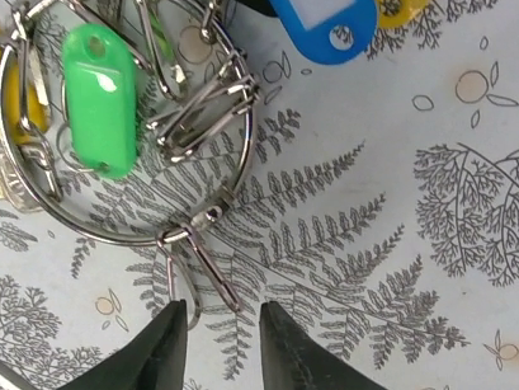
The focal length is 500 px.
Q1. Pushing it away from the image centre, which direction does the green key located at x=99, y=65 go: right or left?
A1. left

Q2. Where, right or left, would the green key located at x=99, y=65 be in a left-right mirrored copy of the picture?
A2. right

